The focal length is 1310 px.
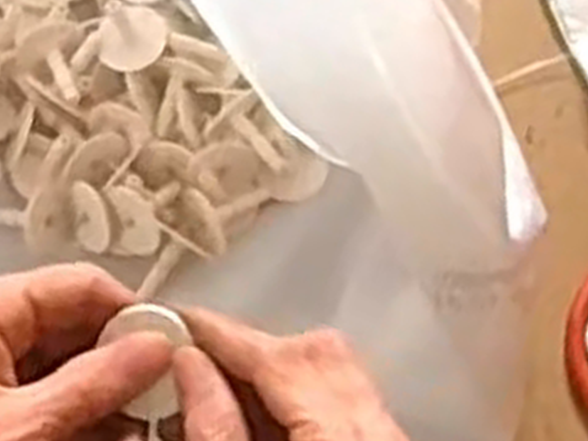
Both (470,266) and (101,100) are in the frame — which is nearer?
(470,266)

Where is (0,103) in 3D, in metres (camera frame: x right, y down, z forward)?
(-0.151, -0.060, 0.663)

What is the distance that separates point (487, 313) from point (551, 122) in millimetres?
163

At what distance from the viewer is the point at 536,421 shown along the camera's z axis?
0.662 m

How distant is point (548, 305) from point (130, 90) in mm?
239

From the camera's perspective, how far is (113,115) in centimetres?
66.2

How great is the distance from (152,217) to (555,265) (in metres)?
0.209

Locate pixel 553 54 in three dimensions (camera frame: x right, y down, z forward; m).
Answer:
(0.139, -0.089, 0.705)

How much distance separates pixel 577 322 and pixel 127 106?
253mm

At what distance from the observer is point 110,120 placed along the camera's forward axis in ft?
2.172

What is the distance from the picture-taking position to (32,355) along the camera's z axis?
420 mm

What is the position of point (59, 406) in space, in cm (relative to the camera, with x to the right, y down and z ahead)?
(-7.1, 5.7, 40.0)

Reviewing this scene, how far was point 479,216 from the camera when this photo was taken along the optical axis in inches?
20.30

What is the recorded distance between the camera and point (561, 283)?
67.7 cm

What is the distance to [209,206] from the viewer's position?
0.646 metres

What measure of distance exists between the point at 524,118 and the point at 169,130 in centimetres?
19.2

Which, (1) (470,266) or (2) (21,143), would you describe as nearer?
(1) (470,266)

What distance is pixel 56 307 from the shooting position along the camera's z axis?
42.0cm

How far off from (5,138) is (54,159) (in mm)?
32

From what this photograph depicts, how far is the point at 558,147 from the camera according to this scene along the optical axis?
70.0 centimetres
